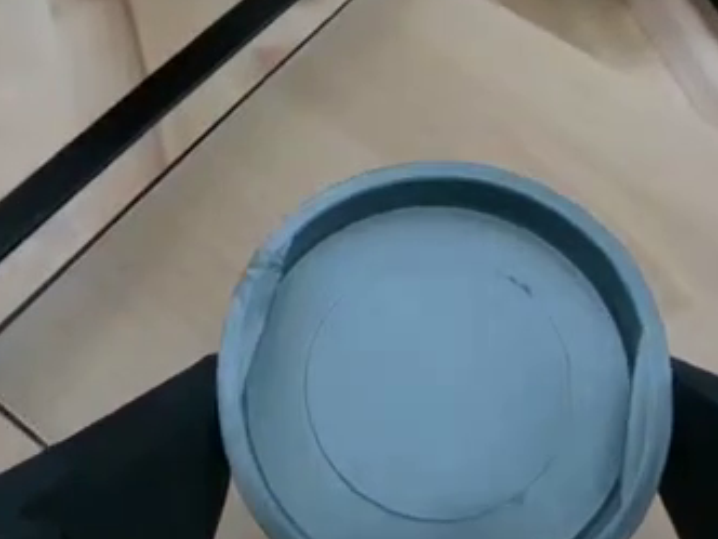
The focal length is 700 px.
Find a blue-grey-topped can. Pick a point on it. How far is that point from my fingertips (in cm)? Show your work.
Where the fingertips would meet: pixel (448, 378), depth ≈ 10.9 cm
Blue-grey-topped can: pixel (444, 397), depth ≈ 10.5 cm
Forward = object depth - fingertip depth = 10.5 - 10.9 = -0.4 cm
Right of the fingertips ≈ -0.1 cm
Down from the fingertips ≈ 0.2 cm
Straight-line distance = √(forward² + right² + down²) = √((-0.4)² + (-0.1)² + 0.2²) = 0.5 cm
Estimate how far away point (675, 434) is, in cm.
9.4
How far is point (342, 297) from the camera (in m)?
0.11
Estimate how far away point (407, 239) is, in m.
0.11
